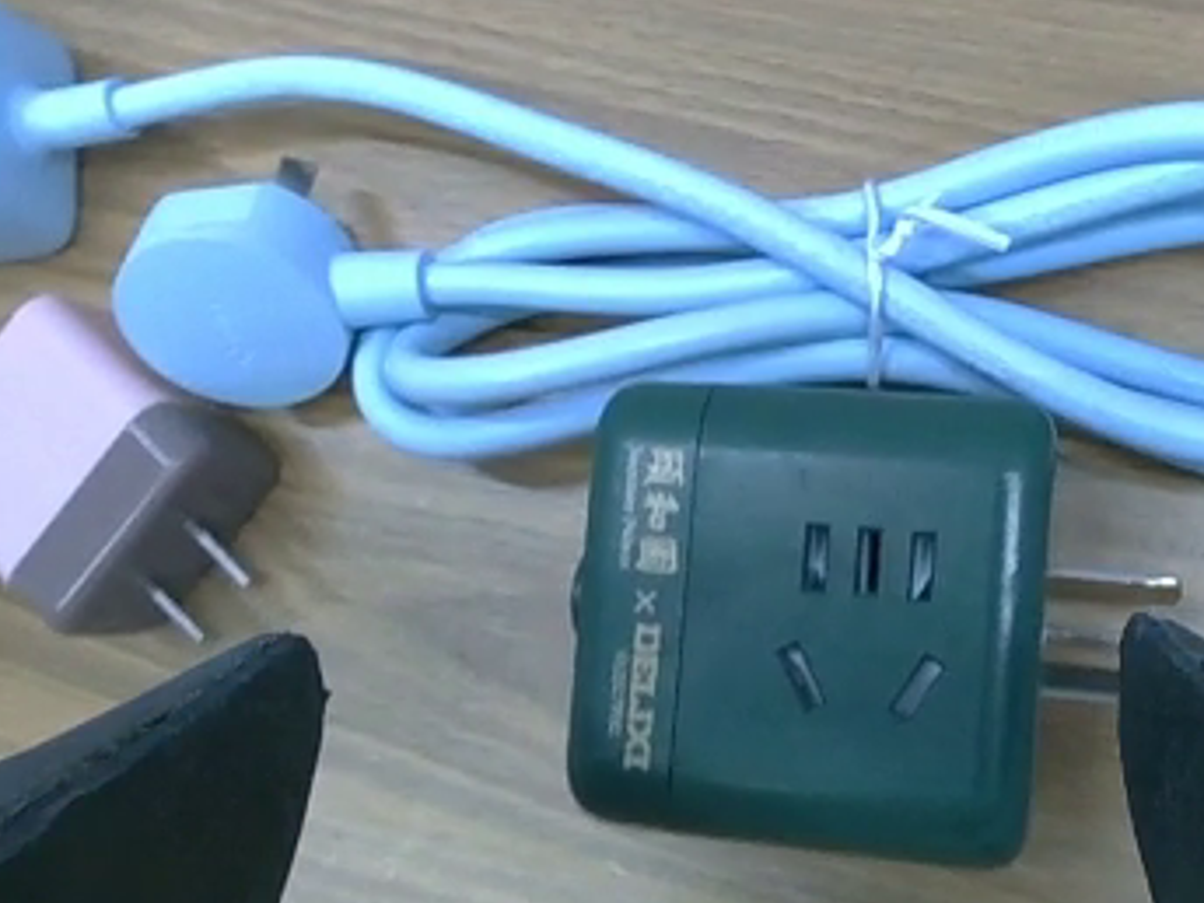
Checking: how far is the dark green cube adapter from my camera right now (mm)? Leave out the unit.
162
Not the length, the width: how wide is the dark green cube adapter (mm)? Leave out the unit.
56
